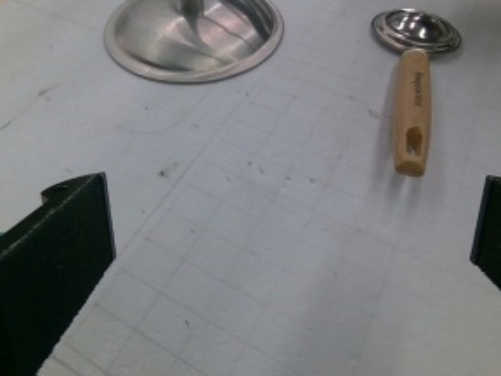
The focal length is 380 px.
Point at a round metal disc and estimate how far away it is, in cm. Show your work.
Position in the image: (174, 47)
Endpoints: (104, 32), (281, 32)
Size in pixels = 281 - 104 = 177 px
True size: about 14.4 cm
Distance from the camera = focal length * true size / size in pixels = 380 * 14.4 / 177 = 30.9 cm
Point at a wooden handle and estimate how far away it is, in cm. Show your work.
Position in the image: (411, 110)
Endpoints: (394, 113), (430, 113)
Size in pixels = 430 - 394 = 36 px
True size: about 2.2 cm
Distance from the camera = focal length * true size / size in pixels = 380 * 2.2 / 36 = 23.2 cm
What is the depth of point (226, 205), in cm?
21.5
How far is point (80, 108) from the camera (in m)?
0.260
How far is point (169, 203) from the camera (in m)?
0.216
